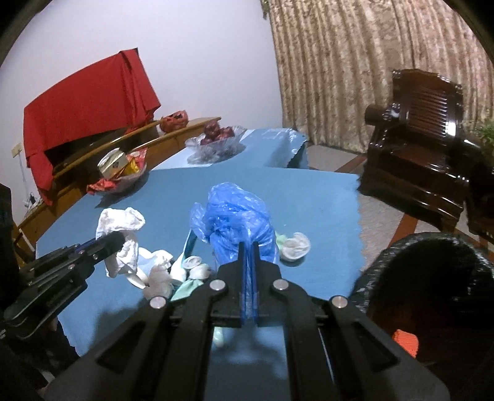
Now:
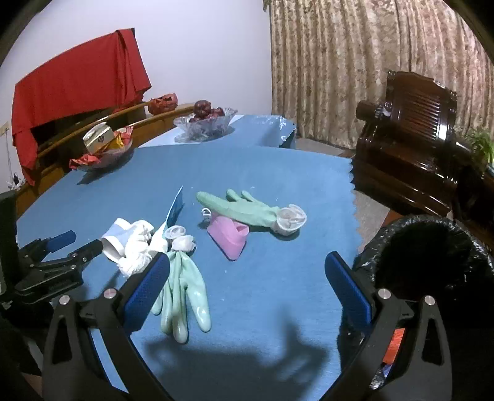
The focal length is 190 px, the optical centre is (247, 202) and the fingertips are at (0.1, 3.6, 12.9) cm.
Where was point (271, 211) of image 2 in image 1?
[278, 240]
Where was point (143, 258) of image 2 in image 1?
[165, 286]
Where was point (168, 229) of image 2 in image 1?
[185, 259]
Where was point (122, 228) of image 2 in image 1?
[144, 257]
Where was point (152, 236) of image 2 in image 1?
[171, 265]
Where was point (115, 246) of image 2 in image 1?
[139, 275]
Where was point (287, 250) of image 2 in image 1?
[293, 275]
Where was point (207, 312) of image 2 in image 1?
[221, 332]
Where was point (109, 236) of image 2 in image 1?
[132, 265]
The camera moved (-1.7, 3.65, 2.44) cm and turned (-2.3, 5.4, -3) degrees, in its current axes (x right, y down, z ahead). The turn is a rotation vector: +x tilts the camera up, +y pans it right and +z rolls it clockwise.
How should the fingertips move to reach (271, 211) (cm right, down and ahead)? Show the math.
Match in image 1: (278, 240)
Lens distortion: small
With the camera's turn undone = (278, 240) rotated by (2.3, -5.4, 3) degrees = (258, 233)
Shift in y = 233 − 211 = 22 px
Pixels from centre = 233 − 202 = 31 px
Depth = (focal length × move down − pixels from centre × move ahead) / shift = (190 × 3.65 − 31 × 2.44) / 22 = (693.5 − 75.64) / 22 = 617.86 / 22 = 28.1 cm
Right of the camera = (x − centre x) × depth / focal length = (271 − 247) × 28.1 / 190 = 3.5 cm
Down from the camera = (y − centre y) × depth / focal length = (211 − 202) × 28.1 / 190 = 1.3 cm
Offset = (right, down, depth) − fingertips = (3.5, 1.3, 28.1) − (0.1, 3.6, 12.9) = (3.4, -2.3, 15.2) cm
Between the fingers? no
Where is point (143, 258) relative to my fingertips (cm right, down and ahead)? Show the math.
Match in image 1: (165, 286)
Lens distortion: too large to triangulate
Depth ≈ 20.4 cm
Right of the camera ≈ -13.1 cm
Down from the camera ≈ 7.0 cm
Offset = (right, down, depth) − fingertips = (-13.1, 7.0, 20.4) − (0.1, 3.6, 12.9) = (-13.2, 3.4, 7.5) cm
Between the fingers? no
